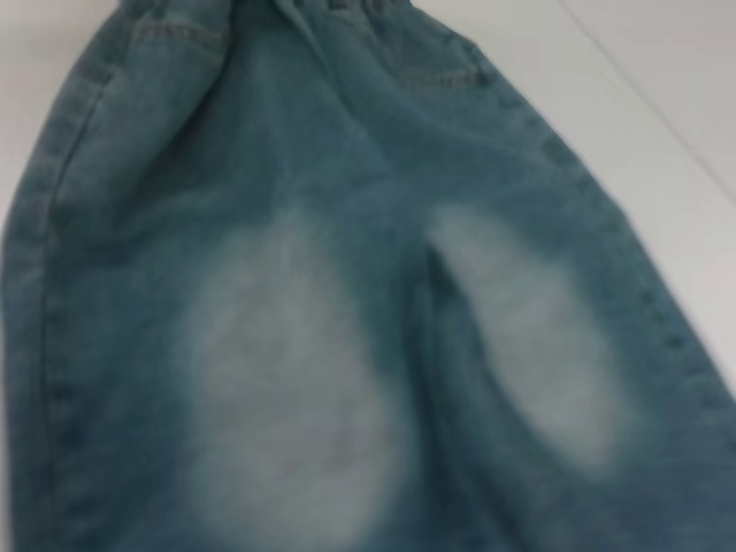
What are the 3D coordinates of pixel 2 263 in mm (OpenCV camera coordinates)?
(-178, -6, 337)

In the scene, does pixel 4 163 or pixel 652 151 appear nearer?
pixel 4 163

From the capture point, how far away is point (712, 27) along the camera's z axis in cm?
62.9

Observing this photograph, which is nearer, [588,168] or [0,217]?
[0,217]

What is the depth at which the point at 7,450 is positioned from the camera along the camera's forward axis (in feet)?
0.937

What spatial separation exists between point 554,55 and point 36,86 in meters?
0.368

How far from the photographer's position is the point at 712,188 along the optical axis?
470mm

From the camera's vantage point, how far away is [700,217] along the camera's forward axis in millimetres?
447

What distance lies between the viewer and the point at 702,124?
1.706ft

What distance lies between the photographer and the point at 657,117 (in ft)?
1.689

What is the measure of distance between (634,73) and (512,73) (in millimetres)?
106

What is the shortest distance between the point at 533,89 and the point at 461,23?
3.56 inches

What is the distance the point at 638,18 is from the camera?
61.2cm

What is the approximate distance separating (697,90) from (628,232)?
195 millimetres

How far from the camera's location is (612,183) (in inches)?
17.92

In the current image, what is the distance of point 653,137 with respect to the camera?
49.7 cm

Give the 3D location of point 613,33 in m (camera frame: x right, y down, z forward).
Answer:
(0.198, -0.203, 0.585)

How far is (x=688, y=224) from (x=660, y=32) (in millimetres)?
244

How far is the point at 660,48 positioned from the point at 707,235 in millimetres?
221

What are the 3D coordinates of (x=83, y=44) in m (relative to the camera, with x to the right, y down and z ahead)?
(-0.184, -0.147, 0.444)
